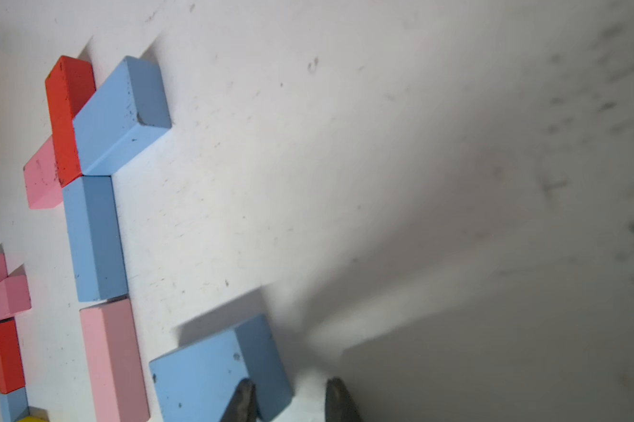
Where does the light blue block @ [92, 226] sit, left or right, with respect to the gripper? left
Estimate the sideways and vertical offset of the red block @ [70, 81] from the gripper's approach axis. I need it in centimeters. 11.7 cm to the left and 7.0 cm up
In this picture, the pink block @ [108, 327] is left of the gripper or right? left
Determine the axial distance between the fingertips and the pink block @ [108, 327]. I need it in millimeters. approximately 56 mm
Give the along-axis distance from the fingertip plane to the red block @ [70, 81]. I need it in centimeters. approximately 11.6 cm
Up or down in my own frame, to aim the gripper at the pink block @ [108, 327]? down
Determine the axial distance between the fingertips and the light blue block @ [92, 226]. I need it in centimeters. approximately 8.0 cm
